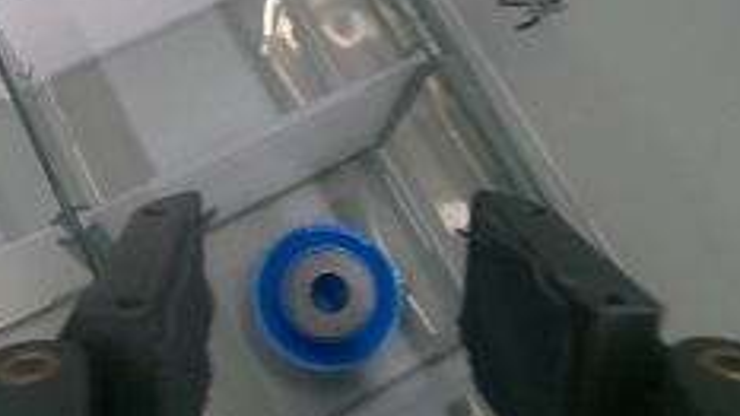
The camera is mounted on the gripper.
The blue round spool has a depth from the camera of 136 mm.
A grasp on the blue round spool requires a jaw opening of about 29 mm.
